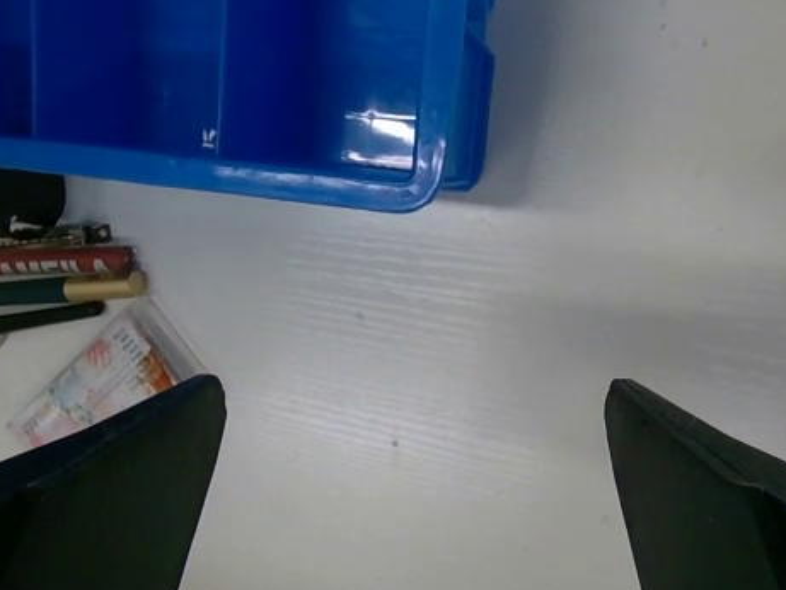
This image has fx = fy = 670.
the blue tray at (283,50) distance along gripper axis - 0.174 m
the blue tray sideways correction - left by 0.059 m
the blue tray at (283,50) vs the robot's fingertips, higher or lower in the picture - higher
